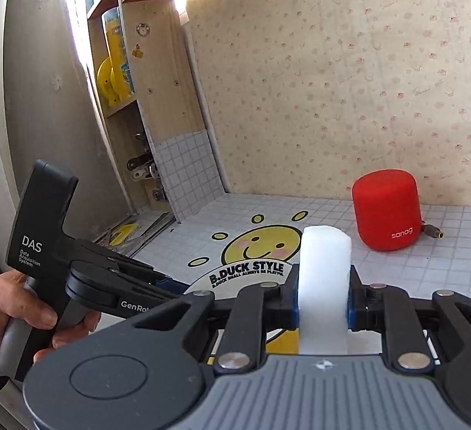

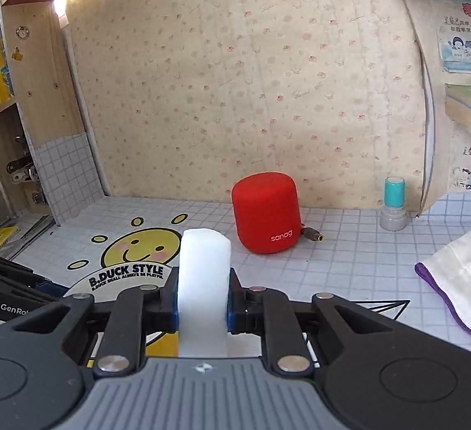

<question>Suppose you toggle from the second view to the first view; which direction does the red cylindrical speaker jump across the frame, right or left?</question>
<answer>right</answer>
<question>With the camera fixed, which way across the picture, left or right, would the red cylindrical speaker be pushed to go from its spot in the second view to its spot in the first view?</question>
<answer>right</answer>
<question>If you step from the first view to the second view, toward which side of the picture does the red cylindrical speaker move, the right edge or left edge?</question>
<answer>left edge</answer>
